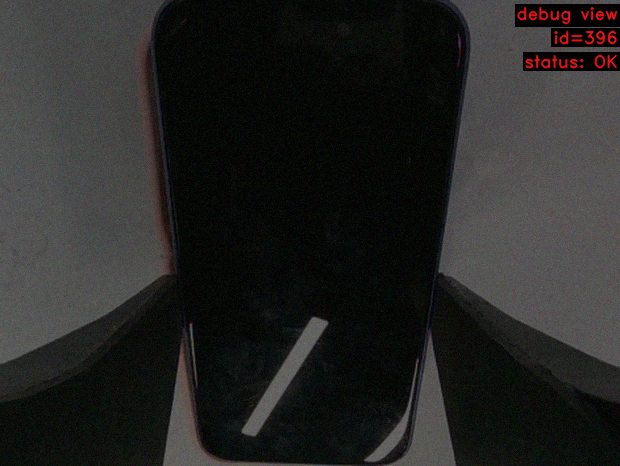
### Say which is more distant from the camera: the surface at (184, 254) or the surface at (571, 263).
the surface at (571, 263)

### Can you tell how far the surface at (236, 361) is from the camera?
16.0 cm

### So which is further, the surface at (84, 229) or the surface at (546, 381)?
the surface at (84, 229)

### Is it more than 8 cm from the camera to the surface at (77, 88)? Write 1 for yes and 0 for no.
1

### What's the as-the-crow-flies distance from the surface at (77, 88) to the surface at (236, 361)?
9.5 cm

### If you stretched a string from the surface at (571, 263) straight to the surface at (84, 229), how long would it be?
16.2 cm

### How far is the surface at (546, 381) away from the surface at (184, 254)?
9.9 cm

